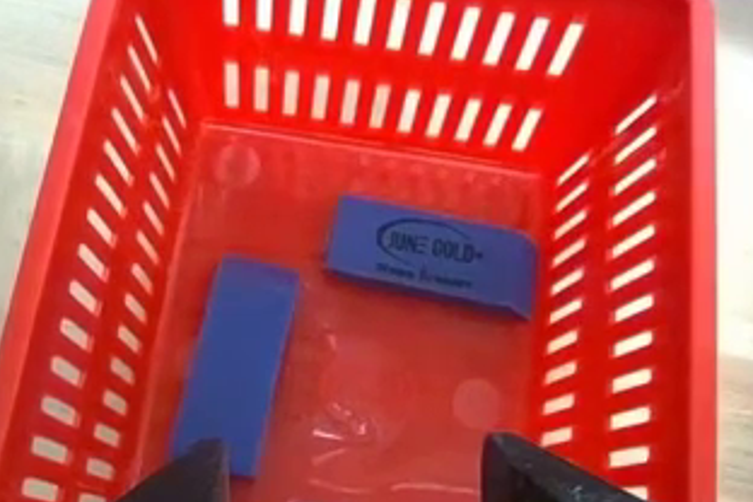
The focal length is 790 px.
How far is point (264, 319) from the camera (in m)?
0.18
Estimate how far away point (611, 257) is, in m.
0.16
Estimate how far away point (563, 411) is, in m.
0.17
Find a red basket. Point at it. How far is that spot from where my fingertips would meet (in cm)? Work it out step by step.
Where the fingertips would meet: pixel (371, 483), depth: about 10.9 cm
Red basket: pixel (626, 401), depth: about 14.8 cm
Ahead = object depth - fingertip depth = 14.8 - 10.9 = 3.9 cm
Right of the fingertips: about 5.2 cm
Down from the fingertips: about -0.8 cm
Distance = sqrt(ahead^2 + right^2 + down^2) = sqrt(3.9^2 + 5.2^2 + (-0.8)^2) = 6.5 cm
